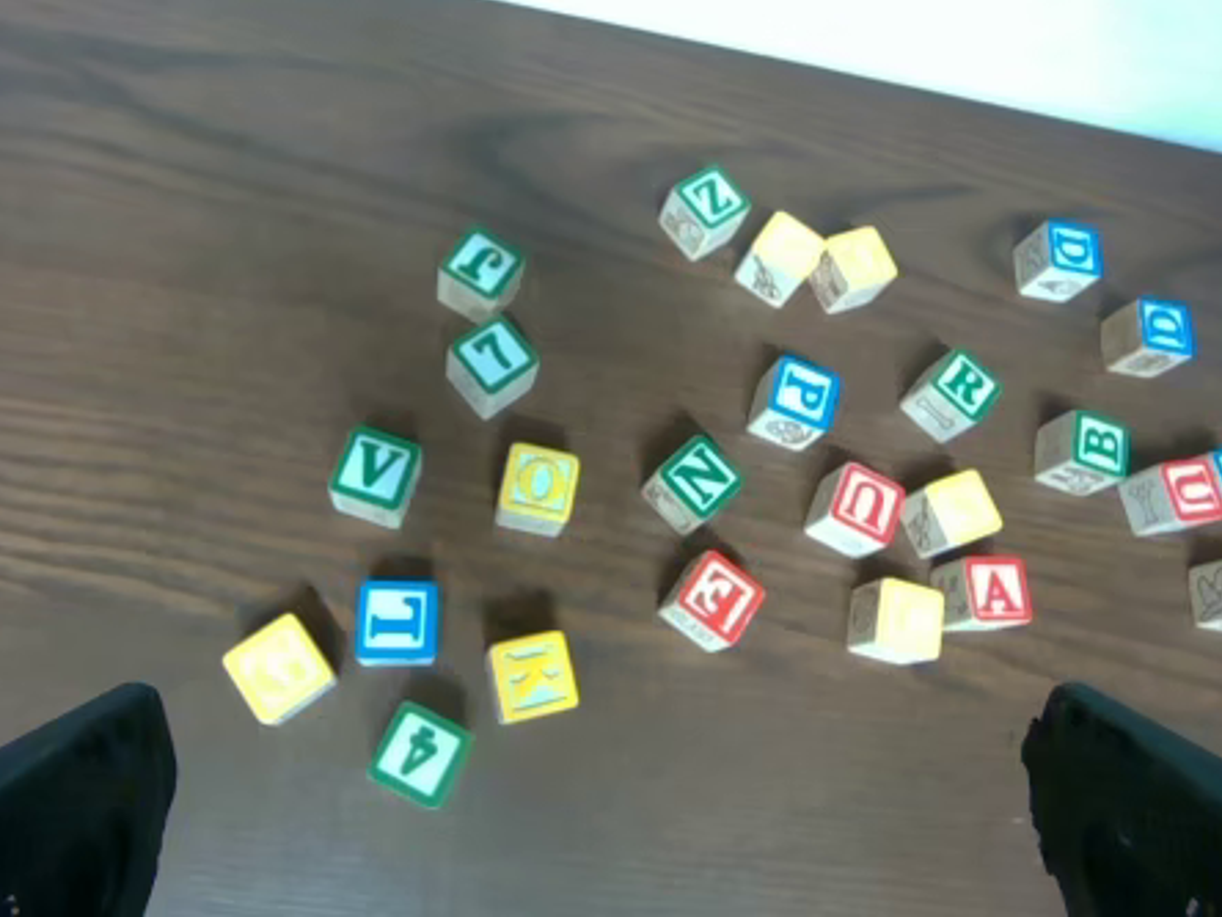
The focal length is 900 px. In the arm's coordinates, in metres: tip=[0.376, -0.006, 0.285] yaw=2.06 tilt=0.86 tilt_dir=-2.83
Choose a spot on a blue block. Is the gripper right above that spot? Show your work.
Blue block: pixel (400, 601)
Going straight down, the gripper lands at: (447, 769)
Offset right in the picture ≈ -0.022 m
Offset up in the picture ≈ 0.061 m
Picture right, in the arm's axes = (cos(yaw), sin(yaw)) = (cos(2.06), sin(2.06)) = (-0.470, 0.883)
Picture up, in the arm's axes = (-sin(yaw), cos(yaw)) = (-0.883, -0.470)
Move = offset right × picture right + offset up × picture up = -0.022 × (-0.470, 0.883) + 0.061 × (-0.883, -0.470) = (-0.044, -0.048) m
New position = tip + move = (0.376, -0.006) + (-0.044, -0.048) = (0.332, -0.054) m
Length of the move = √((-0.044)² + (-0.048)²) = 0.065 m
Lined up (within 0.02 m)? 0.065 ≥ 0.02, so no
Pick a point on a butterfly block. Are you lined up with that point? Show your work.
Butterfly block: pixel (981, 582)
Going straight down, the gripper lands at: (447, 769)
Offset right in the picture ≈ 0.230 m
Offset up in the picture ≈ 0.079 m
Picture right, in the arm's axes = (cos(yaw), sin(yaw)) = (cos(2.06), sin(2.06)) = (-0.470, 0.883)
Picture up, in the arm's axes = (-sin(yaw), cos(yaw)) = (-0.883, -0.470)
Move = offset right × picture right + offset up × picture up = 0.230 × (-0.470, 0.883) + 0.079 × (-0.883, -0.470) = (-0.178, 0.166) m
New position = tip + move = (0.376, -0.006) + (-0.178, 0.166) = (0.198, 0.160) m
Length of the move = √((-0.178)² + 0.166²) = 0.243 m
Lined up (within 0.02 m)? 0.243 ≥ 0.02, so no
